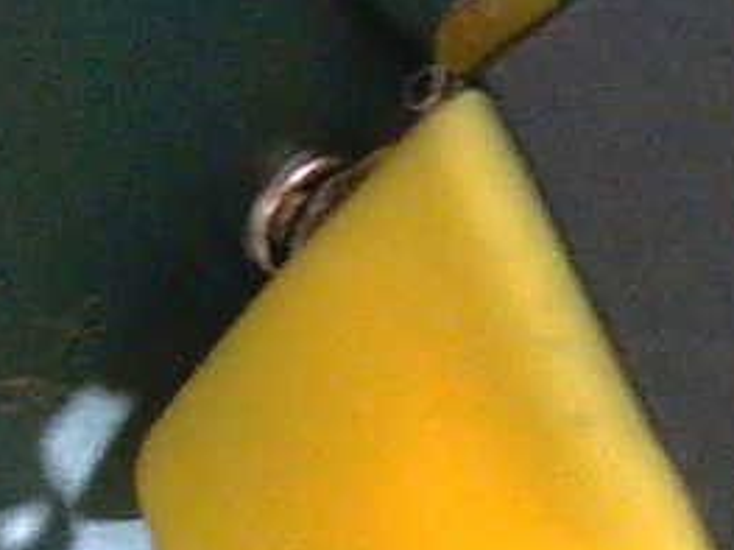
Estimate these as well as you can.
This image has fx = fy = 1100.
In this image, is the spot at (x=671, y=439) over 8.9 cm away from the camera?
No.
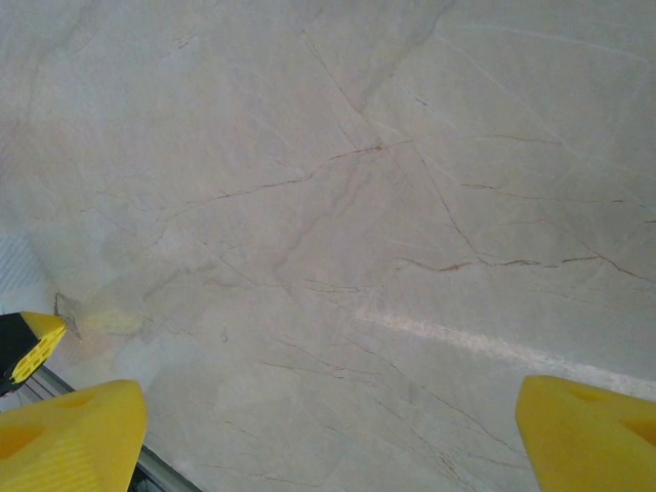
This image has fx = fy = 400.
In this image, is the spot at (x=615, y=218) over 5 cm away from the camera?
Yes.
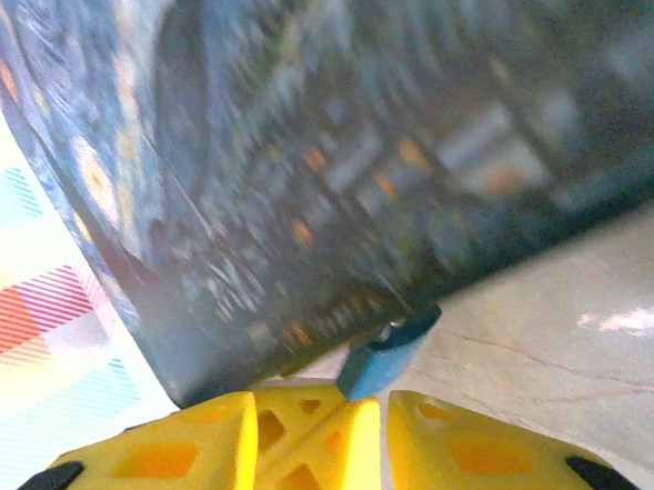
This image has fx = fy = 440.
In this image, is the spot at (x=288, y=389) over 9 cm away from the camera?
Yes.
